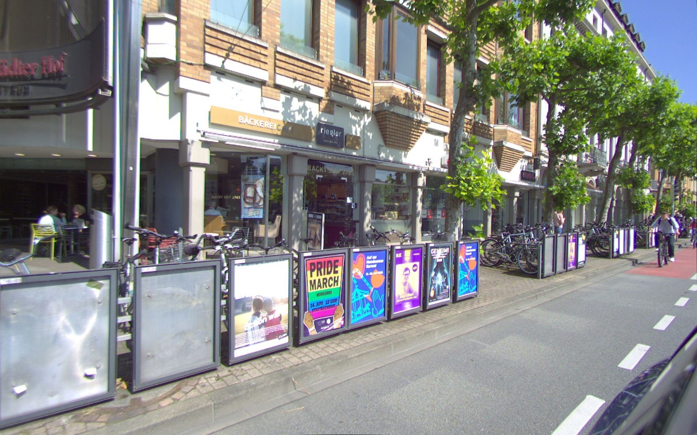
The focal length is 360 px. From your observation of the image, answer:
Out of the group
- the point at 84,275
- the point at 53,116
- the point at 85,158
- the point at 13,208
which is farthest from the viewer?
the point at 13,208

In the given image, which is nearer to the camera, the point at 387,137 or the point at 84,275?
the point at 84,275

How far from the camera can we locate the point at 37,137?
337 inches

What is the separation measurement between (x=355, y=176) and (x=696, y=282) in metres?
8.57

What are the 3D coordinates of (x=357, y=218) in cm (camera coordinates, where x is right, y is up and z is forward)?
(41, -14, 1091)

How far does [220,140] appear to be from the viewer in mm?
7534

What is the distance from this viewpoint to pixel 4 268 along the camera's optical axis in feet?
24.8

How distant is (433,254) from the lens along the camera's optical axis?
5.26m

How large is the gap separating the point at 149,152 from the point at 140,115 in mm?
2158

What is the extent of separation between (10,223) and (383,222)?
15451mm

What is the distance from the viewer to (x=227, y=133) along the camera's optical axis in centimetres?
768

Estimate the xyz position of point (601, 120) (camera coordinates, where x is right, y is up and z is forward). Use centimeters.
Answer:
(1045, 362, 1461)

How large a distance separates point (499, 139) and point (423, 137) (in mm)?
5184

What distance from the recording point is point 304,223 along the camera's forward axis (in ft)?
31.4

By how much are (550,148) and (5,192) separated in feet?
78.1

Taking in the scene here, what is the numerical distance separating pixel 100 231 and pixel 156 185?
2.11 metres

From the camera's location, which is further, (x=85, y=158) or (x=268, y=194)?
(x=85, y=158)

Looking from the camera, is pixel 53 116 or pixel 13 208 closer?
pixel 53 116

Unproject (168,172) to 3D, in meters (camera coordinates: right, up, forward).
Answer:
(-4.11, 0.93, 8.45)

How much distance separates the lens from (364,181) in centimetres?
1068

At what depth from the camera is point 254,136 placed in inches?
329

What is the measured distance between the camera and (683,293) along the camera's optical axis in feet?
23.0

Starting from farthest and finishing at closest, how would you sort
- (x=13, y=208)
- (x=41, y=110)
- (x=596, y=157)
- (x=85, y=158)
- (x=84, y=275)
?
(x=596, y=157), (x=13, y=208), (x=85, y=158), (x=41, y=110), (x=84, y=275)
